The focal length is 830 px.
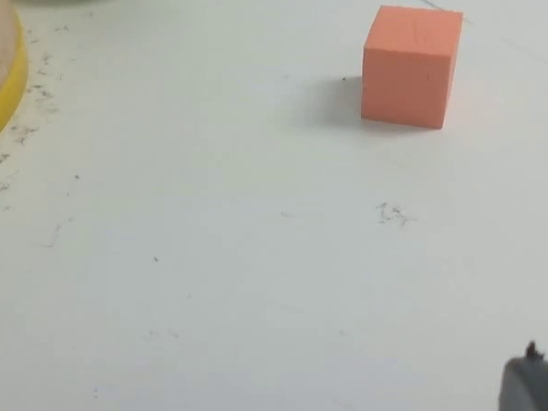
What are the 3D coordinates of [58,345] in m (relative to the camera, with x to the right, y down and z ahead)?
(-0.072, 0.047, 0.273)

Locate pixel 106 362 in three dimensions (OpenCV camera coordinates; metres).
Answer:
(-0.055, 0.052, 0.268)

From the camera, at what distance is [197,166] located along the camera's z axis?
1.110 ft

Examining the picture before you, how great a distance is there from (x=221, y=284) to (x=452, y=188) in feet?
0.326

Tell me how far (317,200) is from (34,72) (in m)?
0.164

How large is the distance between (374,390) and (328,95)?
15.6 centimetres

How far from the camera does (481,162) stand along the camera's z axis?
0.334m

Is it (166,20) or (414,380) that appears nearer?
(414,380)

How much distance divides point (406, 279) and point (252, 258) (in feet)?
0.180

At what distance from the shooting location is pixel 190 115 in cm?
36.4

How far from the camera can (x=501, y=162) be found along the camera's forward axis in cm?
33.4

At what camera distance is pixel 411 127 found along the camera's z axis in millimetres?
352

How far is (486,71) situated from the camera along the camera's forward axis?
1.240 feet

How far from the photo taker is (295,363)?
266mm

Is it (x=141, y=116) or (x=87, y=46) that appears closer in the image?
(x=141, y=116)

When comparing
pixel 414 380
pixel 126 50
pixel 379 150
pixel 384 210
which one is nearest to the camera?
pixel 414 380

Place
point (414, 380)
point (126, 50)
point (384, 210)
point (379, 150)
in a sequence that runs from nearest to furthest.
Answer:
point (414, 380), point (384, 210), point (379, 150), point (126, 50)

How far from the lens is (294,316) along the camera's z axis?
280 mm

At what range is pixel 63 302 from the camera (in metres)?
0.287

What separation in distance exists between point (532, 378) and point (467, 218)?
213 millimetres

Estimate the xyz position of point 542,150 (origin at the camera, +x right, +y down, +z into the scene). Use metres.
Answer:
(0.106, -0.022, 0.337)

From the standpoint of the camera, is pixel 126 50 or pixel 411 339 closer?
pixel 411 339

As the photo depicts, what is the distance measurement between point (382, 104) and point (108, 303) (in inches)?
5.63
